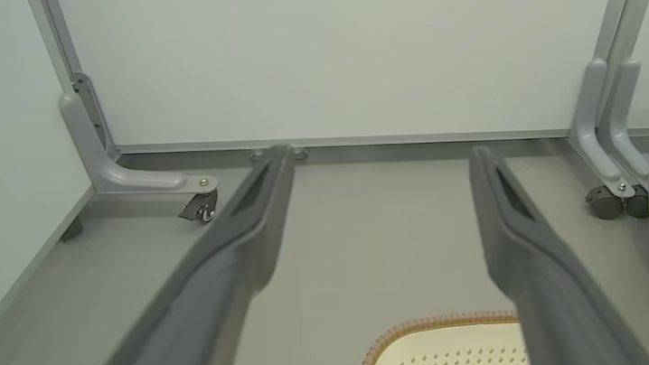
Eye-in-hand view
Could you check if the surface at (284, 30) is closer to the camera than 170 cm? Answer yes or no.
Yes
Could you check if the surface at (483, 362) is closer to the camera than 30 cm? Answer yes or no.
No
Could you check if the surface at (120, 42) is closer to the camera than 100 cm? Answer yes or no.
Yes
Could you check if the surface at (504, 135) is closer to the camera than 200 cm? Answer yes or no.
Yes
